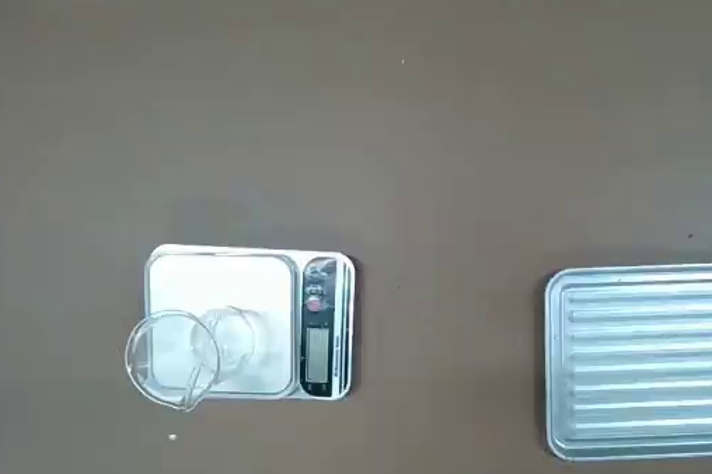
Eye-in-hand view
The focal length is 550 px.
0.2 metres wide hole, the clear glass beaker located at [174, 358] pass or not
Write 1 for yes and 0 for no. 1
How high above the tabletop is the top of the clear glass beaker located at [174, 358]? 0.122 metres
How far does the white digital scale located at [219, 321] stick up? 0.117 metres
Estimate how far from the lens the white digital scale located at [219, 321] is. 0.520 metres
